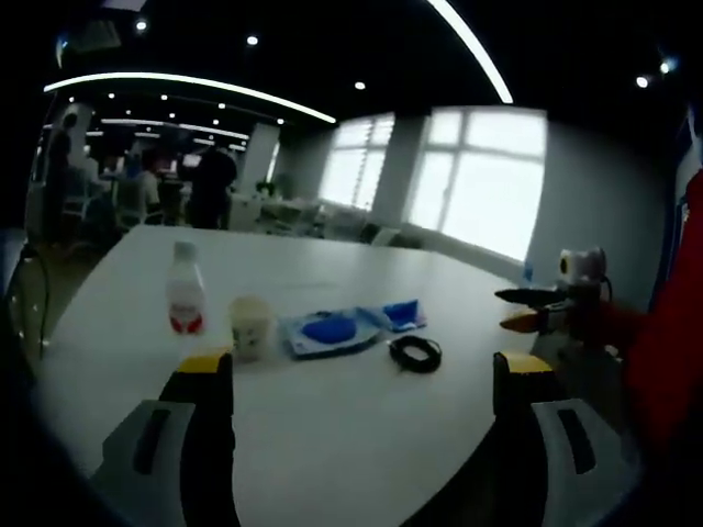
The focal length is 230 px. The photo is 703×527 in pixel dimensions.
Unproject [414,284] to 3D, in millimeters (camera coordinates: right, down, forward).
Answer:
(215, 113, 914)

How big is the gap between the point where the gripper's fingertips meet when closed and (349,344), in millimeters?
294

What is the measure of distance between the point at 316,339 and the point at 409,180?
9.931 ft

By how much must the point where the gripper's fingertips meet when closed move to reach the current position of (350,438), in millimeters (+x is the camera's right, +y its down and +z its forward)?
(-9, 162, 87)

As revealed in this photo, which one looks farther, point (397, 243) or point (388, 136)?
point (388, 136)

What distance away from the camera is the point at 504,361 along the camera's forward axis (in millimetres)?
85

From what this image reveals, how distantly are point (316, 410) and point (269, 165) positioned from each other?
6067 mm

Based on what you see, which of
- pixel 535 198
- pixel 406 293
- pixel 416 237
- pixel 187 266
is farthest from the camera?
pixel 416 237

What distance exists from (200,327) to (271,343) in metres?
0.15

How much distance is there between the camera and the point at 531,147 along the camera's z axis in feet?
5.95

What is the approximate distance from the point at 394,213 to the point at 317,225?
1093mm

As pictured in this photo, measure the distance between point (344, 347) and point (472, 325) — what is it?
0.44 m

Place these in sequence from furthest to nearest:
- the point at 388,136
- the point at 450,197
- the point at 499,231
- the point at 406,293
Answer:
the point at 388,136, the point at 450,197, the point at 499,231, the point at 406,293

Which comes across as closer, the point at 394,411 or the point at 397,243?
the point at 394,411

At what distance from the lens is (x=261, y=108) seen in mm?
4221

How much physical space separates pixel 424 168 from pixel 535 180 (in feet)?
5.03

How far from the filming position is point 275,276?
2.108ft

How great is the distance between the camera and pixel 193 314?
218mm

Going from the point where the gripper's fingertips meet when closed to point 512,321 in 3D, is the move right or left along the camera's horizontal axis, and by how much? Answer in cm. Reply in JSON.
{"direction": "right", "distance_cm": 18.4}

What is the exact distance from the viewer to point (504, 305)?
3.021ft

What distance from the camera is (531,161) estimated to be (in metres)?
1.84

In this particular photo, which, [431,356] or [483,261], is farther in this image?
[483,261]

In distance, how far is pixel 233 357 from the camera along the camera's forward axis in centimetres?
28.6

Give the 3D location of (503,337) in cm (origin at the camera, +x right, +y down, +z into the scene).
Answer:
(43.0, 24.4, 57.7)

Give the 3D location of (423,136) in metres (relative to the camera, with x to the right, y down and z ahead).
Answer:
(0.886, -1.700, 2.914)

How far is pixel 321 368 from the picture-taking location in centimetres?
33.0

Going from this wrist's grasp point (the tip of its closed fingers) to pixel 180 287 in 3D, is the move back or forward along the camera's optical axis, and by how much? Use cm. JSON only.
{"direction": "forward", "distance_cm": 8.1}
